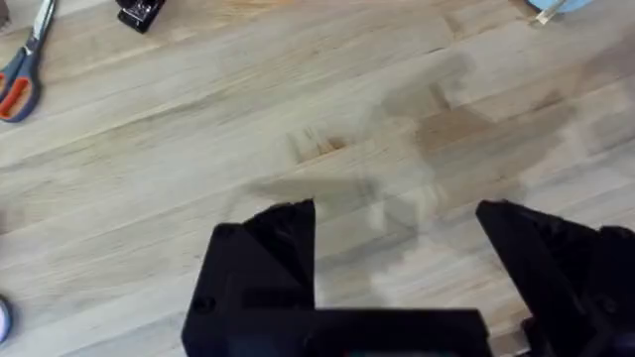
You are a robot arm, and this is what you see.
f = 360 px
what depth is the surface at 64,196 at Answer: approx. 0.507 m
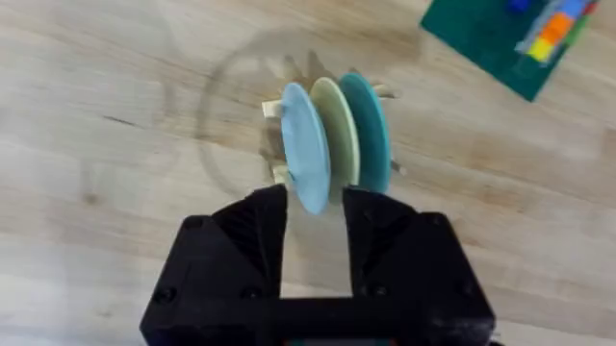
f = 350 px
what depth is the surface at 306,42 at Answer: approx. 0.343 m
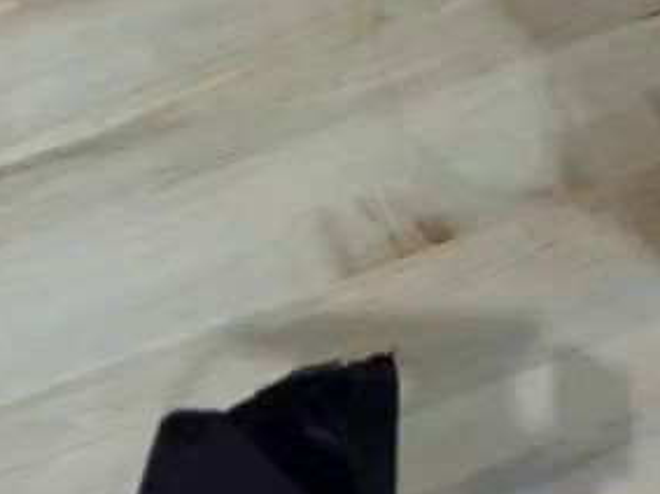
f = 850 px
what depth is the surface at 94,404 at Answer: approx. 0.514 m
